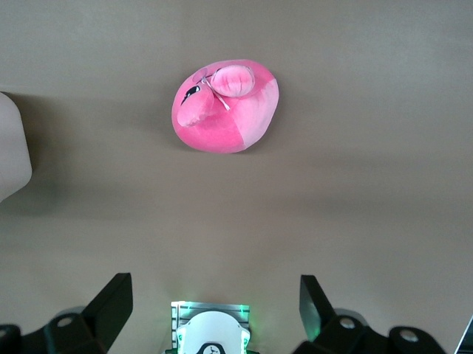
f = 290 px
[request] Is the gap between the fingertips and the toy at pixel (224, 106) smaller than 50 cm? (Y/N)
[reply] Y
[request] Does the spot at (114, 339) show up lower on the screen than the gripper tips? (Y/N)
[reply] Y
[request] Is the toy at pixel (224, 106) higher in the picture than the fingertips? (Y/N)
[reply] Y
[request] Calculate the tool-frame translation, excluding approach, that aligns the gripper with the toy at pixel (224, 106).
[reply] 0.6 cm to the left and 13.0 cm up
